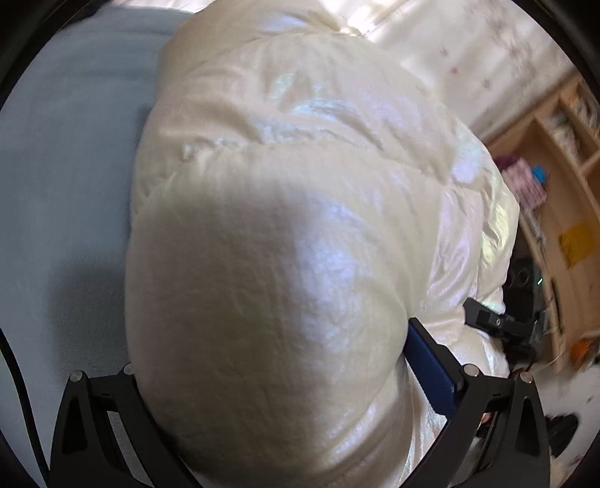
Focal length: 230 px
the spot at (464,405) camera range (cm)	4.4
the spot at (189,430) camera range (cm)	4.6
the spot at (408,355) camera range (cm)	9.3
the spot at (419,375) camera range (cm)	8.1
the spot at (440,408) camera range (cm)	6.0
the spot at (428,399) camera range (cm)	6.9
